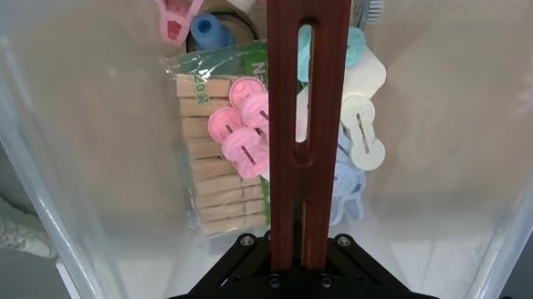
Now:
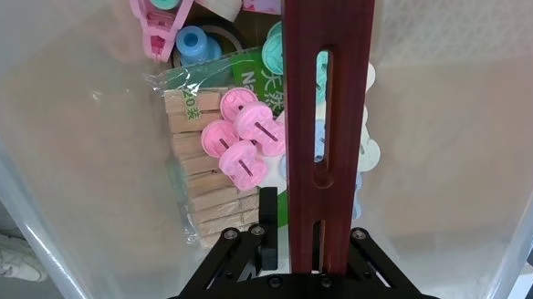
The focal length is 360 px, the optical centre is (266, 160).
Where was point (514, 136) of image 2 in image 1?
[479, 98]
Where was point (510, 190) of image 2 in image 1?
[480, 154]
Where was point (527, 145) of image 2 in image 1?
[493, 108]
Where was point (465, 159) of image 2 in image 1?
[435, 119]
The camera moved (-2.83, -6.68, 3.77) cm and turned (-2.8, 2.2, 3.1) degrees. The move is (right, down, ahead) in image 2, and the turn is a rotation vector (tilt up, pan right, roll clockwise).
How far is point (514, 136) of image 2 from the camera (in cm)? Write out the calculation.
Same point in image 1: (479, 98)
Lens distortion: small
Corrected for the turn = (479, 98) rotated by (2.8, -2.2, -3.1) degrees = (459, 70)
Shift in y = 70 - 136 = -66 px
Pixels from centre = 70 - 160 = -90 px
Depth = (focal length * move down - pixels from centre * move ahead) / shift = (360 * (-6.68) - (-90) * 3.77) / (-66) = (-2404.8 - (-339.3)) / (-66) = -2065.5 / (-66) = 31.3 cm
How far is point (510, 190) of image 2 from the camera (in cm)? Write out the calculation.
Same point in image 1: (480, 154)
Lens distortion: small
Corrected for the turn = (480, 154) rotated by (2.8, -2.2, -3.1) degrees = (461, 126)
Shift in y = 126 - 190 = -64 px
Pixels from centre = 126 - 160 = -34 px
Depth = (focal length * move down - pixels from centre * move ahead) / shift = (360 * (-6.68) - (-34) * 3.77) / (-64) = (-2404.8 - (-128.18)) / (-64) = -2276.62 / (-64) = 35.6 cm
